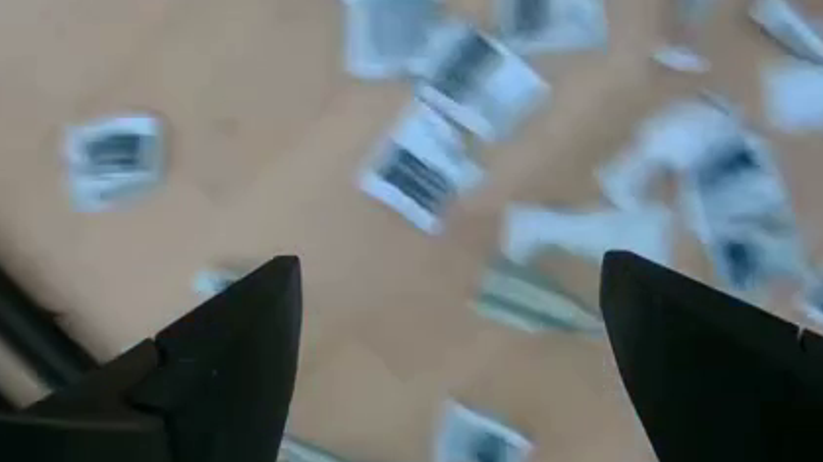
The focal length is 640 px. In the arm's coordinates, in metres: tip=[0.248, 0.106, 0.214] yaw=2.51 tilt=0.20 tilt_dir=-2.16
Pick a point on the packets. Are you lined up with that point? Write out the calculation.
Packets: at (431, 99)
Spot straight below the gripper: (413, 137)
Gap right in the image ≈ 0.009 m
Gap up in the image ≈ 0.019 m
Image right, in the arm's axes = (cos(yaw), sin(yaw)) = (cos(2.51), sin(2.51)) = (-0.807, 0.590)
Image up, in the arm's axes = (-sin(yaw), cos(yaw)) = (-0.590, -0.807)
Move = gap right × image right + gap up × image up = 0.009 × (-0.807, 0.590) + 0.019 × (-0.590, -0.807) = (-0.018, -0.010) m
Goal = tip + move = (0.248, 0.106) + (-0.018, -0.010) = (0.230, 0.096) m
Distance to move = √((-0.018)² + (-0.010)²) = 0.021 m
Lined up (within 0.02 m)? 0.021 ≥ 0.02, so no
